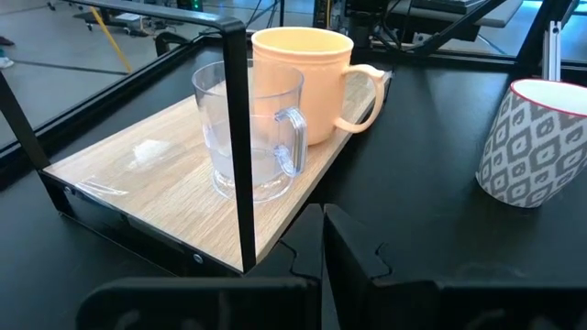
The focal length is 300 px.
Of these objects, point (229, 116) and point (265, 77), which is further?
point (265, 77)

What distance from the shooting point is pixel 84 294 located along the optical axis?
0.20 meters

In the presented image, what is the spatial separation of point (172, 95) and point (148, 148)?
227 mm

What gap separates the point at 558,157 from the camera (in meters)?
0.25

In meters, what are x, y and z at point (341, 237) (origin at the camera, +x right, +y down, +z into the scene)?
(0.012, 0.018, 0.077)

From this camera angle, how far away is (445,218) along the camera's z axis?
10.85 inches

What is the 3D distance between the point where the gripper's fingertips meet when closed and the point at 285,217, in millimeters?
100

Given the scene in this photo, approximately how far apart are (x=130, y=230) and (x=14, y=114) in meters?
0.12

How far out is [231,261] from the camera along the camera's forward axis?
0.572 feet

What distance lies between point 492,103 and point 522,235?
317 millimetres

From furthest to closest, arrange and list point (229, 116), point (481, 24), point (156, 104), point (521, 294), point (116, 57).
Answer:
point (116, 57)
point (481, 24)
point (156, 104)
point (229, 116)
point (521, 294)

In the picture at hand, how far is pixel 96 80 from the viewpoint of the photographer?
103.39 inches

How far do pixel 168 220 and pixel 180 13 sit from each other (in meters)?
0.14

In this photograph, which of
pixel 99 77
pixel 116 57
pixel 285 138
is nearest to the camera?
pixel 285 138

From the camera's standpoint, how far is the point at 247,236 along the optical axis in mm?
151

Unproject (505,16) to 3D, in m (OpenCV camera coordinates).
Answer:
(0.558, -0.403, 0.781)

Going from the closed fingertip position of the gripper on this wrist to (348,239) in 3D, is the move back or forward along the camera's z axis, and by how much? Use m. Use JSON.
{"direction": "back", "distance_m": 0.034}

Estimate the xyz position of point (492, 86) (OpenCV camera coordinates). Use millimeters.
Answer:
(377, -156, 562)

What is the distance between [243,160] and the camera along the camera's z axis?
121 millimetres

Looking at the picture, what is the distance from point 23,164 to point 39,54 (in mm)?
3801

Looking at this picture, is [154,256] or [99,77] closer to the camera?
[154,256]

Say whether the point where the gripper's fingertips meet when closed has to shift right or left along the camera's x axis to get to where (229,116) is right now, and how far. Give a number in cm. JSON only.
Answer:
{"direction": "left", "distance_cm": 3.4}

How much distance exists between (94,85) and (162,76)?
2570mm

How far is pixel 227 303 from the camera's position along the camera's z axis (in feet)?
0.12

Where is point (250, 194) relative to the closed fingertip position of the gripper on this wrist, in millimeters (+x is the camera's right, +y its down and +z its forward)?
(-31, -7, 26)

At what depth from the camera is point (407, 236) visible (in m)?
0.26

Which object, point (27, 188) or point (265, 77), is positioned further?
point (27, 188)
